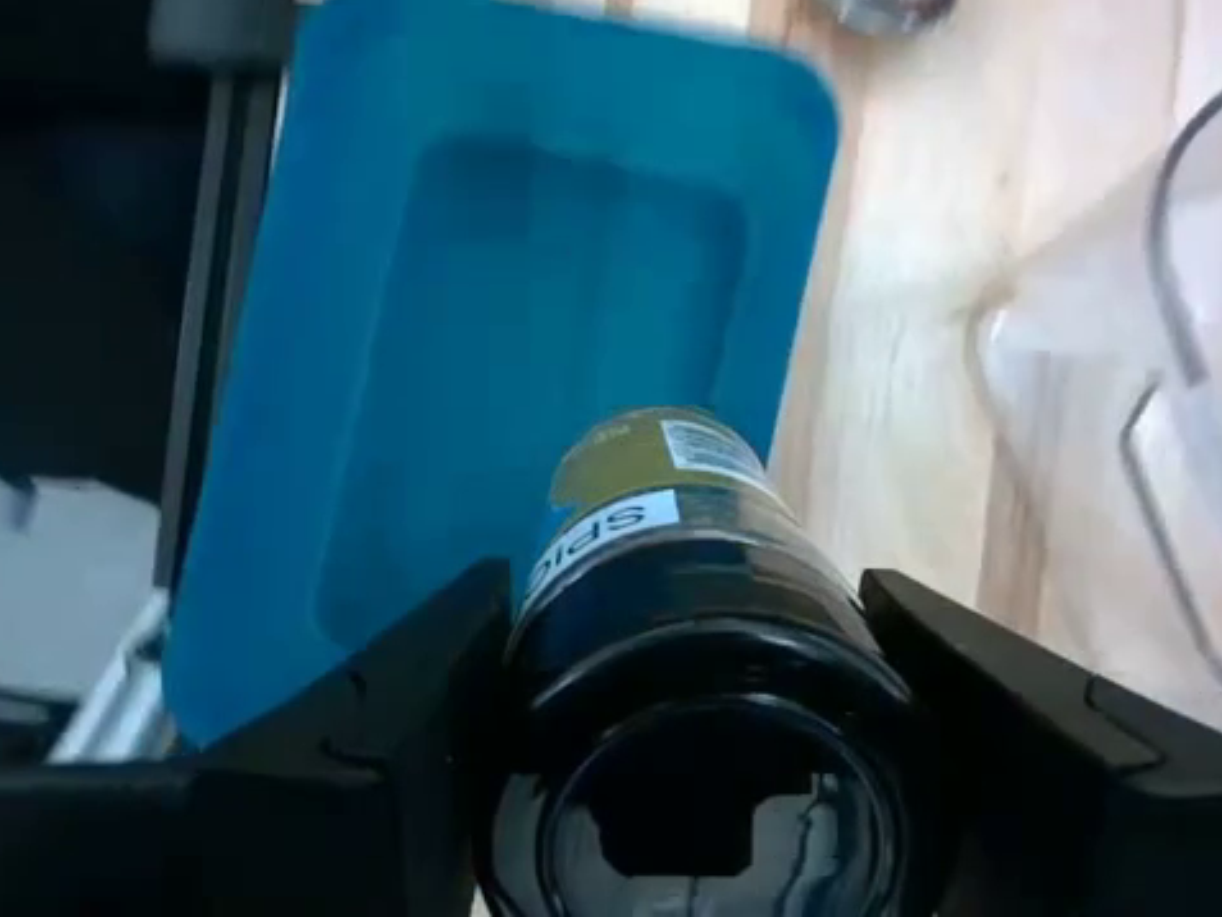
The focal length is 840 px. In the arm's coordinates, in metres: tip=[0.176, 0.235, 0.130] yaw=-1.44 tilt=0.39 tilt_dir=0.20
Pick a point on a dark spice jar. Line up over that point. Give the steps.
Dark spice jar: pixel (664, 531)
Going straight down, the gripper lands at: (693, 600)
Error right in the picture: about -0.004 m
Error up in the picture: about 0.011 m
Picture right, in the arm's axes = (cos(yaw), sin(yaw)) = (cos(-1.44), sin(-1.44)) = (0.130, -0.991)
Picture up, in the arm's axes = (-sin(yaw), cos(yaw)) = (0.991, 0.130)
Move = error right * picture right + error up * picture up = -0.004 * (0.130, -0.991) + 0.011 * (0.991, 0.130) = (0.010, 0.005) m
Goal = tip + move = (0.176, 0.235) + (0.010, 0.005) = (0.186, 0.240) m
Distance to move = sqrt(0.010^2 + 0.005^2) = 0.011 m
Lined up before moving (within 0.02 m)? 0.011 < 0.02, so yes
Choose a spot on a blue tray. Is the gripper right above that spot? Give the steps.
Blue tray: pixel (485, 300)
Going straight down, the gripper lands at: (693, 600)
Error right in the picture: about -0.053 m
Error up in the picture: about 0.072 m
Picture right, in the arm's axes = (cos(yaw), sin(yaw)) = (cos(-1.44), sin(-1.44)) = (0.130, -0.991)
Picture up, in the arm's axes = (-sin(yaw), cos(yaw)) = (0.991, 0.130)
Move = error right * picture right + error up * picture up = -0.053 * (0.130, -0.991) + 0.072 * (0.991, 0.130) = (0.064, 0.062) m
Goal = tip + move = (0.176, 0.235) + (0.064, 0.062) = (0.240, 0.297) m
Distance to move = sqrt(0.064^2 + 0.062^2) = 0.089 m
Lined up (within 0.02 m)? 0.089 >= 0.02, so no
